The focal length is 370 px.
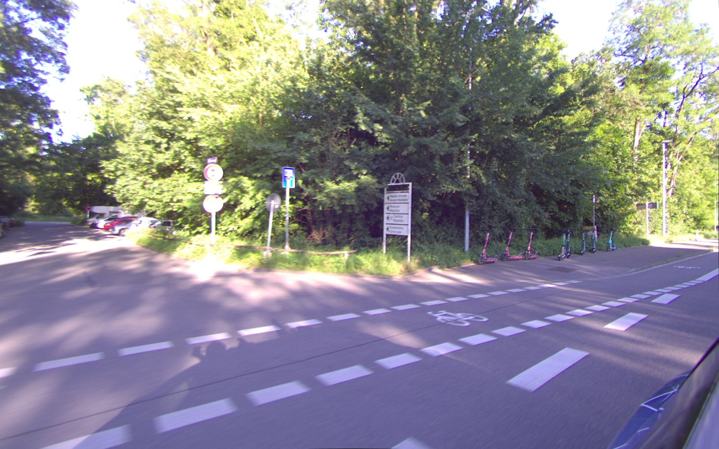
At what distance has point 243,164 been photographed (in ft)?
51.7

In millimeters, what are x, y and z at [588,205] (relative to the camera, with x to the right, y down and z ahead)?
(13181, -773, 20977)

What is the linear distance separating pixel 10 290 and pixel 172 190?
9.32 meters

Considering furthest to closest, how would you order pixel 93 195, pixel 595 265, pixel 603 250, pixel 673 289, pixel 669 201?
pixel 93 195
pixel 669 201
pixel 603 250
pixel 595 265
pixel 673 289

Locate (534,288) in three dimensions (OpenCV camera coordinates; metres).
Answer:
(4.18, 1.52, 8.65)

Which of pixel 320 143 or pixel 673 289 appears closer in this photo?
pixel 673 289

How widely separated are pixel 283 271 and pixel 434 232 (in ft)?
19.1

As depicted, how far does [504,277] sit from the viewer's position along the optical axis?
1036cm

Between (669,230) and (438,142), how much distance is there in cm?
3727

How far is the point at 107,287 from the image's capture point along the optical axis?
800 centimetres

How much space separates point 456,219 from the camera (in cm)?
1421

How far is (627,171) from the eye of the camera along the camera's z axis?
2224 cm

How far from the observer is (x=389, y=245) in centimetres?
1316

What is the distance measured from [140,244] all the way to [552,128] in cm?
1970

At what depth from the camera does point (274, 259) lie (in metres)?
11.4

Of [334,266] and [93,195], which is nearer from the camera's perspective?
[334,266]

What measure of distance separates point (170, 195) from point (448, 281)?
12.6 m

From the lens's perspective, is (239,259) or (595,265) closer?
(239,259)

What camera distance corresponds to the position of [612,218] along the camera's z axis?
24.9m

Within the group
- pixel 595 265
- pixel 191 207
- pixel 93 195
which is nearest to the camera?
pixel 595 265

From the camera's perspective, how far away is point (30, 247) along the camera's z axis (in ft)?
61.3

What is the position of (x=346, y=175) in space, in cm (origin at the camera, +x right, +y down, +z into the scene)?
(-29, -146, 1251)

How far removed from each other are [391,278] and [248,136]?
22.6 ft
